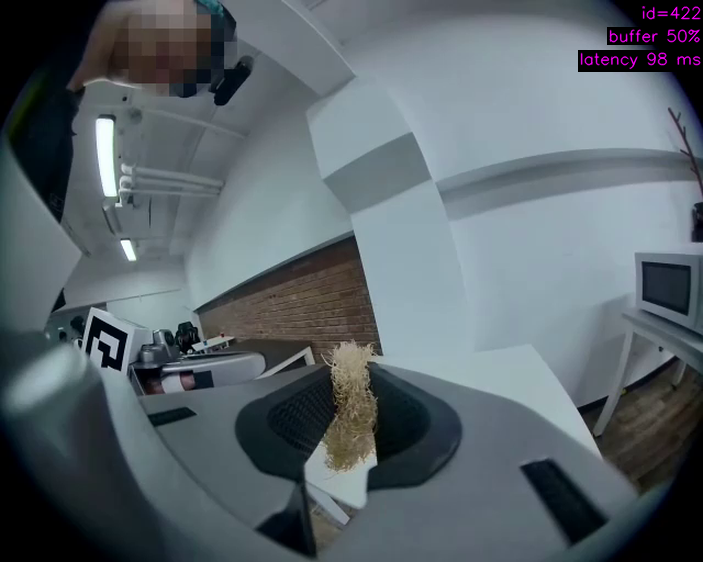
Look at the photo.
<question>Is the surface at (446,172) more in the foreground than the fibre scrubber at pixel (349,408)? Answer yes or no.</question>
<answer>No</answer>
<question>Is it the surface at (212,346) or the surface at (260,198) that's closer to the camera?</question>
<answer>surface at (260,198)</answer>
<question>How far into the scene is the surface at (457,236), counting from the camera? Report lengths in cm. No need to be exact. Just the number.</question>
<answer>64</answer>
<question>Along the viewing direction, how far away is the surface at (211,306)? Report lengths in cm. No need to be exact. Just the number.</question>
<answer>258</answer>
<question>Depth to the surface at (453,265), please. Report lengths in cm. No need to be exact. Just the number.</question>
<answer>54</answer>
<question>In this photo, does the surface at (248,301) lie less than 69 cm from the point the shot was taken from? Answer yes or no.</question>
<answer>No</answer>
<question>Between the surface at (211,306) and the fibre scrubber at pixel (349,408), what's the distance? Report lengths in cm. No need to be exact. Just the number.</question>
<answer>368</answer>
